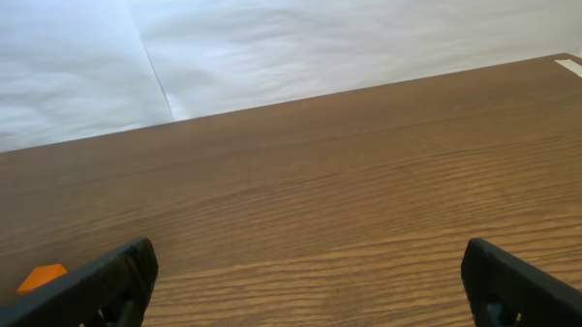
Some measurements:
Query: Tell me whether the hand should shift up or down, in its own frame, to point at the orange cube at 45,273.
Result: Down.
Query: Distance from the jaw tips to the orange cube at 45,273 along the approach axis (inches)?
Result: ~5.5in.
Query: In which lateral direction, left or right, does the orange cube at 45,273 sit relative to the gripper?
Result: Left.
